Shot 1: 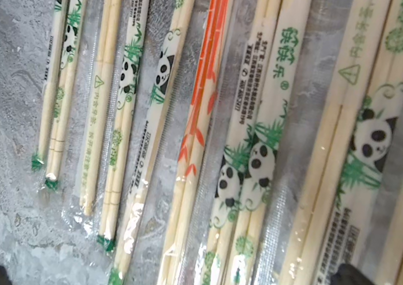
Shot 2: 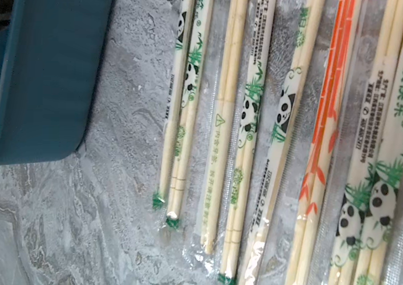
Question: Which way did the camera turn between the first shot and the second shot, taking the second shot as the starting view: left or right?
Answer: right

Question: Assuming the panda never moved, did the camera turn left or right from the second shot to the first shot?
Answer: right

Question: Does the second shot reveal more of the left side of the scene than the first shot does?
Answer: yes

